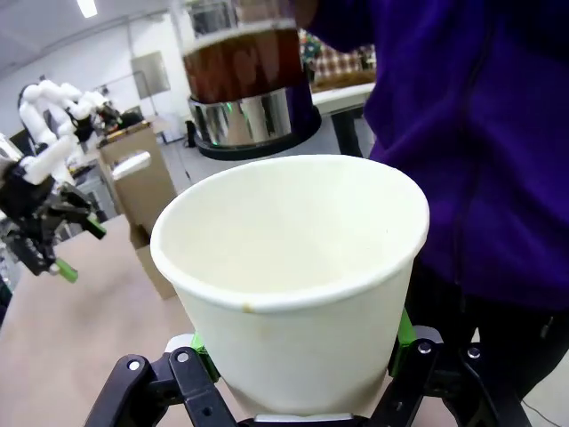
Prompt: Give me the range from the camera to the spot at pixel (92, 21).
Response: 4.163 meters.

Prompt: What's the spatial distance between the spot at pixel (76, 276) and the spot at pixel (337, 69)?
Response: 2.280 meters.

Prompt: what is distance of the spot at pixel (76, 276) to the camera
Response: 0.363 meters.

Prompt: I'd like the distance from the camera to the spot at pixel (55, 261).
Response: 0.346 meters.

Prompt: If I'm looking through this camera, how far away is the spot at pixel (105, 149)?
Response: 0.410 meters.

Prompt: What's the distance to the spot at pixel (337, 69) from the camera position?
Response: 2.194 meters.

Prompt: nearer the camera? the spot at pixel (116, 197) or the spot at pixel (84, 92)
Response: The spot at pixel (116, 197).

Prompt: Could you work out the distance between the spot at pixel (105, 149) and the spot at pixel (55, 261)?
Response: 0.172 meters.

